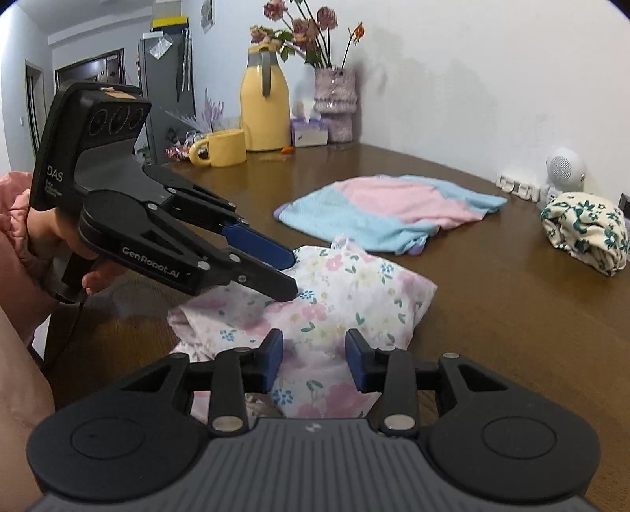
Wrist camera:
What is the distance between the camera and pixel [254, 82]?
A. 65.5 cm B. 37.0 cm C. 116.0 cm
A. 65.5 cm

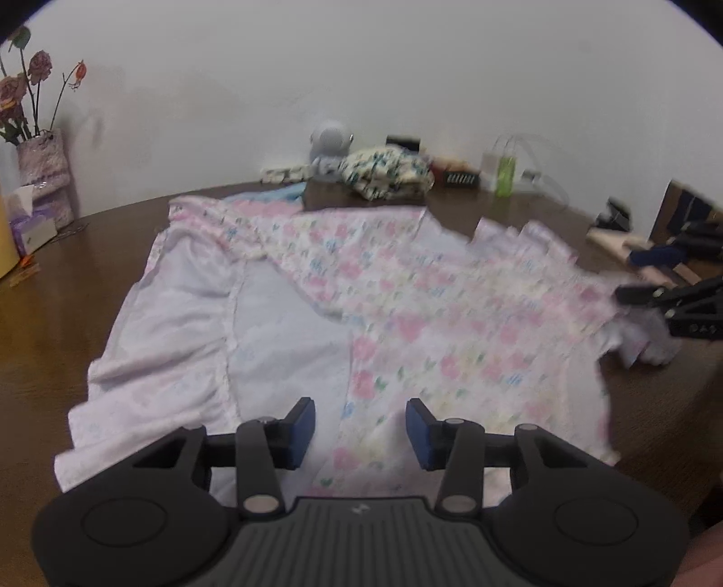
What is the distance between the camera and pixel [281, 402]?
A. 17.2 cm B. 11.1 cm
A. 17.2 cm

